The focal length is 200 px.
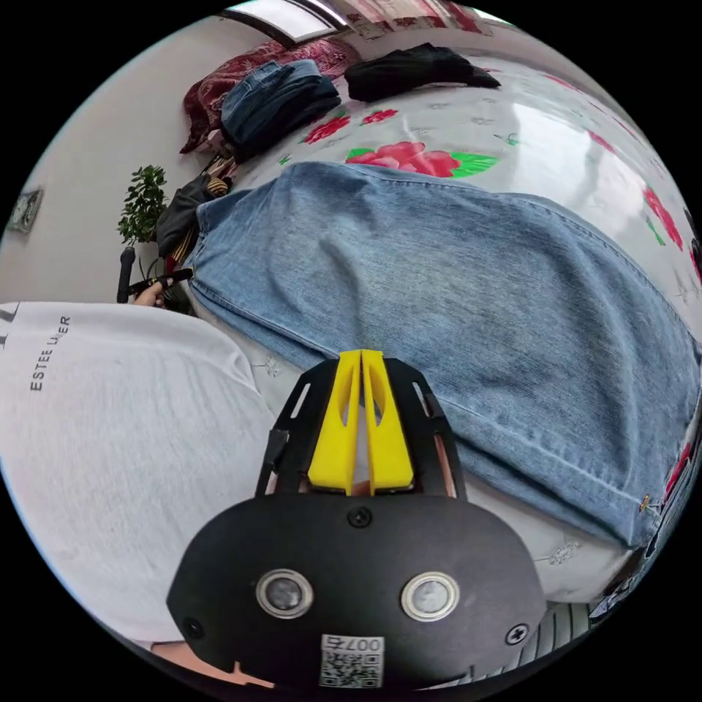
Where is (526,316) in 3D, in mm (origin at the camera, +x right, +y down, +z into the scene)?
(127, -30, 116)

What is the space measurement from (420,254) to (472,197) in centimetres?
8.7

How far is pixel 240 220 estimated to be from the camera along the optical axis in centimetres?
30.3

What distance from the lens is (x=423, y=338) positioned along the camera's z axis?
0.15 meters

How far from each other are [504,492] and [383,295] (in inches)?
7.12

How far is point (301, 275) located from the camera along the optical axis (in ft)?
0.68

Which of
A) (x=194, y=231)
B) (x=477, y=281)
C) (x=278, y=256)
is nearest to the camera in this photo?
(x=477, y=281)

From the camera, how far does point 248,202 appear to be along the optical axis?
294 millimetres

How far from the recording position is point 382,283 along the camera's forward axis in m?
0.17

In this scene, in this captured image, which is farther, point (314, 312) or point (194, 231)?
point (194, 231)

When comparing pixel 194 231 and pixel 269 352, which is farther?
pixel 194 231

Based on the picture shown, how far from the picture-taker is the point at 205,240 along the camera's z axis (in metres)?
0.33

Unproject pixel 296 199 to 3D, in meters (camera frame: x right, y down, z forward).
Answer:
(-0.076, -0.217, 0.226)

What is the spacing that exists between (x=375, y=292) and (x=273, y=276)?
136 mm

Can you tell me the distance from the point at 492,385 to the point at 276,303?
0.22m

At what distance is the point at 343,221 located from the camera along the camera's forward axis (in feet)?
0.65

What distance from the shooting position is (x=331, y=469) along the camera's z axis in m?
0.06

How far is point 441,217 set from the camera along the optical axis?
152 millimetres

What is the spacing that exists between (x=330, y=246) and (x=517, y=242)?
0.586 feet

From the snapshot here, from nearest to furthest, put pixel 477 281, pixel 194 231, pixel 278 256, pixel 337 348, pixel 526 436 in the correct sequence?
pixel 526 436 < pixel 477 281 < pixel 337 348 < pixel 278 256 < pixel 194 231

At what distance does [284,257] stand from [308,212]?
69 millimetres

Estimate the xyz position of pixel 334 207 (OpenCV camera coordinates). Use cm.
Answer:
(-2.1, -18.1, 20.7)

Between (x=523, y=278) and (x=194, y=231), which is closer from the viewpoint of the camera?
(x=523, y=278)
